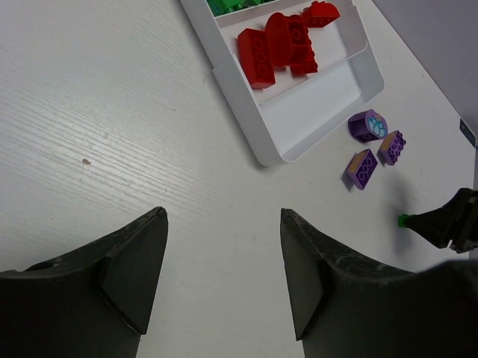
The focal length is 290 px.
- When pixel columns are numbered from the right, which object has the smaller column index, the round purple lego at (x=368, y=124) or the red legos?
- the round purple lego
- Seen from the camera, in which direction would pushing the red legos sideways first bring it nearer to the round purple lego at (x=368, y=124): left or right?
- right
